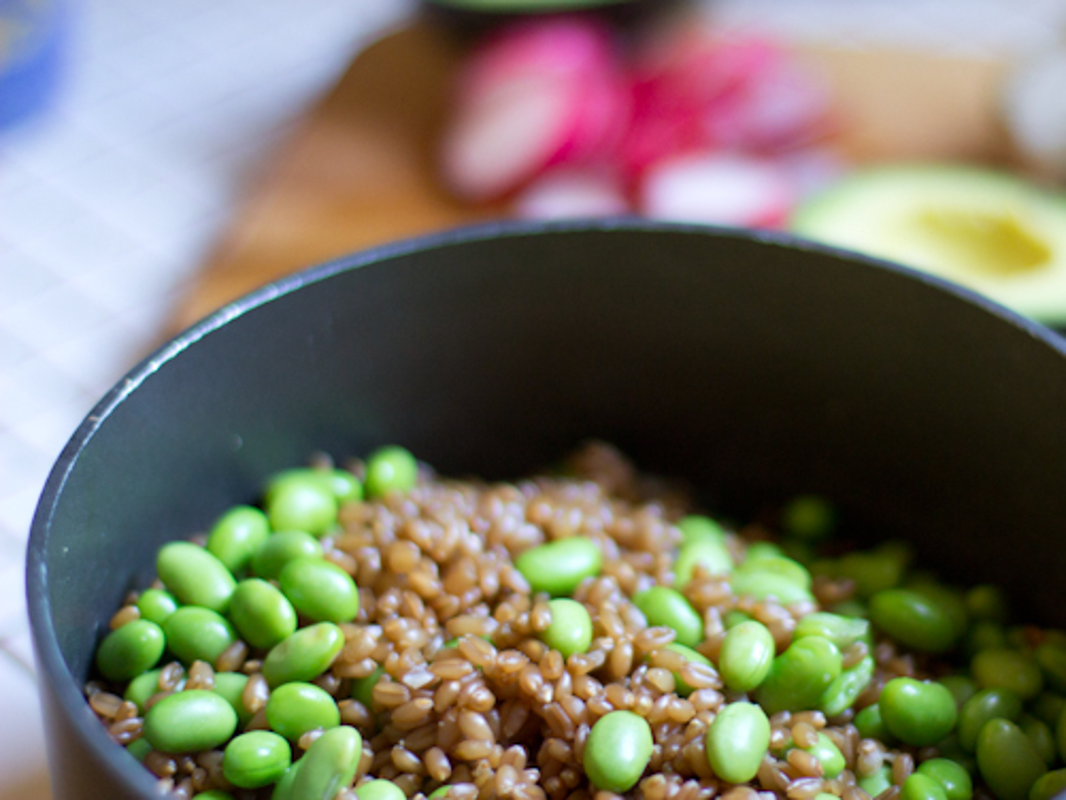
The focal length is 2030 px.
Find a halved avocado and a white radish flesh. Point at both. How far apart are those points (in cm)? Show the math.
Halved avocado: pixel (994, 239), depth ≈ 48.8 cm
White radish flesh: pixel (718, 190), depth ≈ 50.2 cm
Offset in the image plane ≈ 6.8 cm
Depth offset = 50.2 − 48.8 = 1.4 cm
Total distance = √(offset in the image plane² + depth offset²) = √(6.8² + 1.4²) = 6.9 cm
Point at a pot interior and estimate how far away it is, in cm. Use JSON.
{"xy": [654, 390], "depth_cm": 39.1}
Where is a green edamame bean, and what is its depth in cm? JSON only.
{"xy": [190, 722], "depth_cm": 32.6}
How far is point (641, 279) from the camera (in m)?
0.378
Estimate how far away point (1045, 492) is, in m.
0.356
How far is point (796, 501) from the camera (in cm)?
39.3
